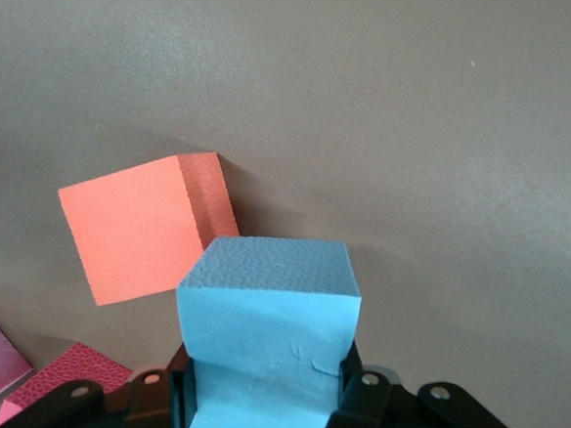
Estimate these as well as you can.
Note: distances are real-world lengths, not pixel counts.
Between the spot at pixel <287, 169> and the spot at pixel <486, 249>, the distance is 12.5 cm.
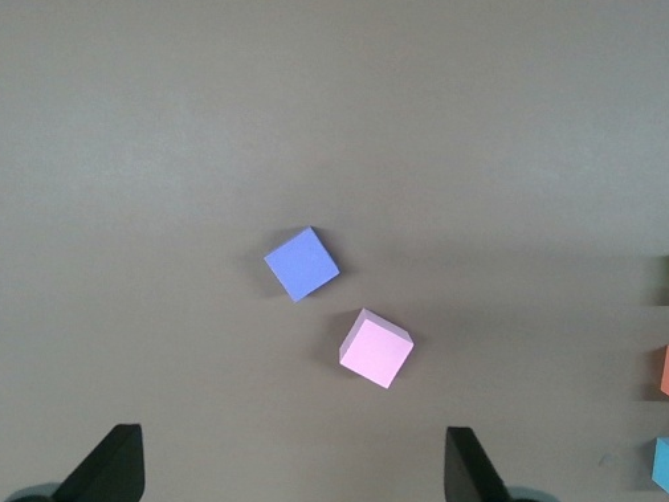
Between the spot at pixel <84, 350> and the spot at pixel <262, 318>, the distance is 22.6 cm.
